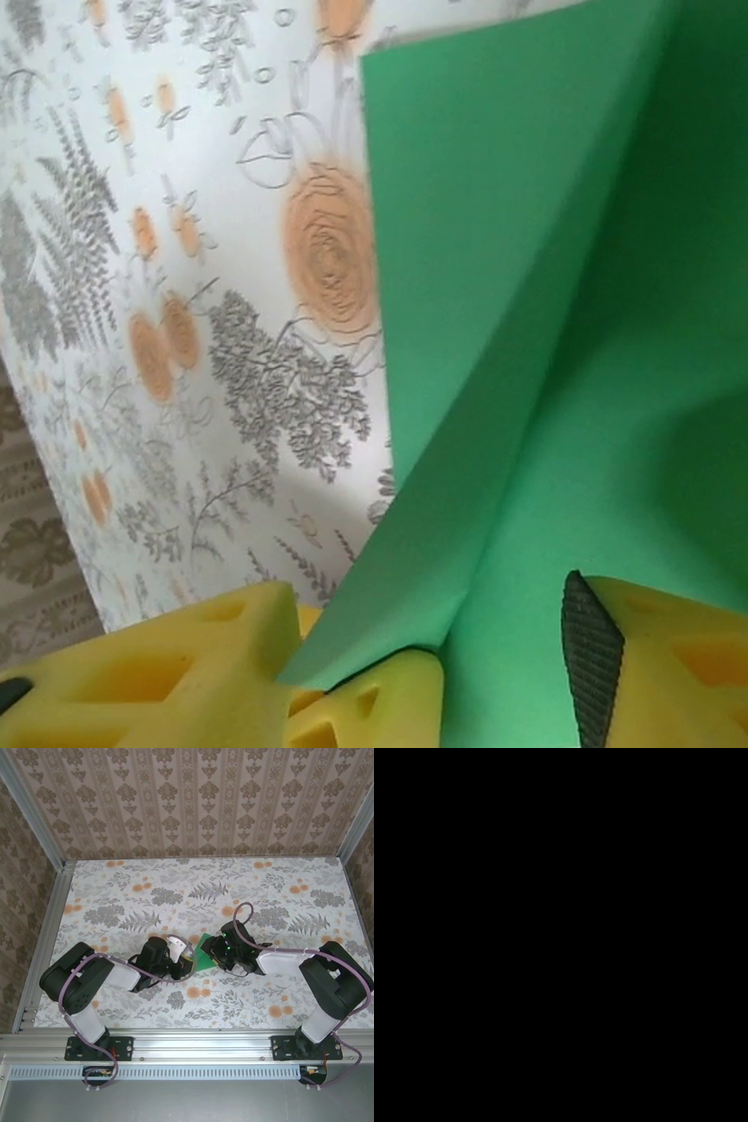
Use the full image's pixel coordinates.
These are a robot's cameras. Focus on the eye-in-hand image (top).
From the lens, the paper plane at (672, 312) is about 9.1 cm away.
From the hand camera's perspective, the paper plane at (672, 312) is offset from the gripper centerline by 4.1 cm up.
